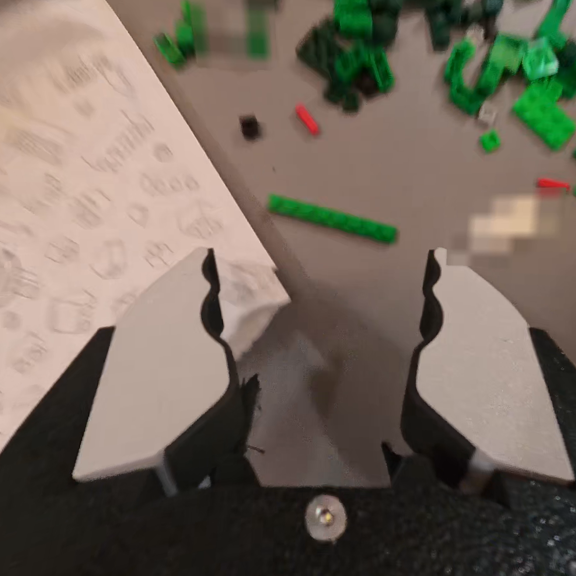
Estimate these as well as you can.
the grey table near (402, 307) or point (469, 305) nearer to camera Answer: Looks like point (469, 305).
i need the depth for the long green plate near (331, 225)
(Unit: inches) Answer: Depth: 6.7 in.
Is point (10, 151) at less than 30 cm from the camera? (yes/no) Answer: Yes.
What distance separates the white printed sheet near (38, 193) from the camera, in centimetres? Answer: That's 16.6 cm.
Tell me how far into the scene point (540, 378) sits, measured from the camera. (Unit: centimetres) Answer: 7.1 cm or so.
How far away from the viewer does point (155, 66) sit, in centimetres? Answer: It's roughly 17.5 cm from the lens.
